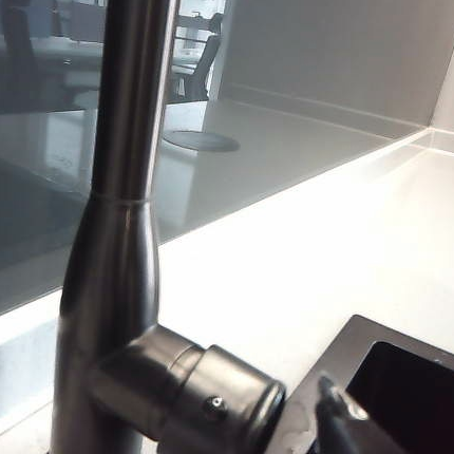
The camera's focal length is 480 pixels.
1. Along the gripper's pointing direction, would the faucet at (133, 379) lie beyond a 3 centimetres advance?
yes
